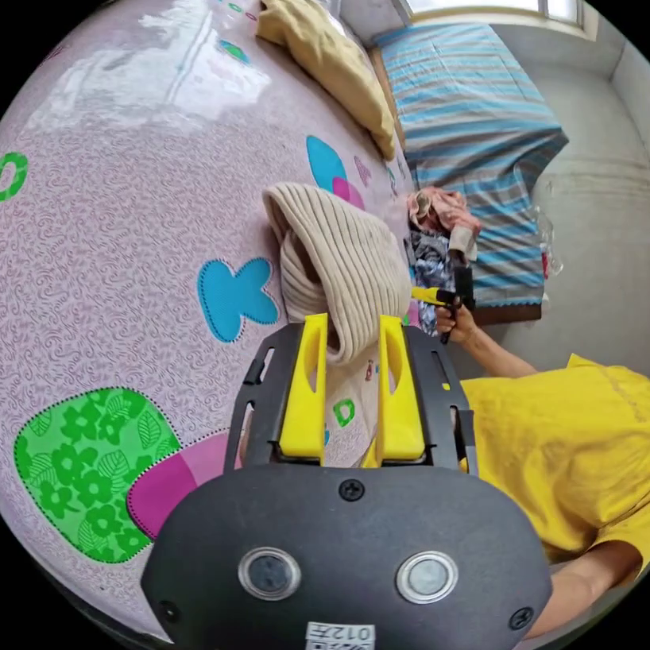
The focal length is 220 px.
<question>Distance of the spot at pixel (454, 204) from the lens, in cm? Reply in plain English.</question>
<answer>The distance between the lens and the spot at pixel (454, 204) is 95.9 cm.</answer>
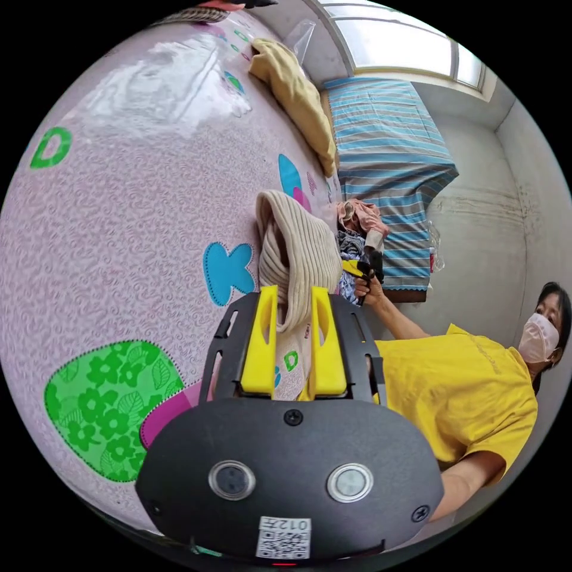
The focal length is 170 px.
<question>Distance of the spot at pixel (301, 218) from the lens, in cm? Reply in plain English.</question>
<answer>The distance between the lens and the spot at pixel (301, 218) is 28.4 cm.</answer>
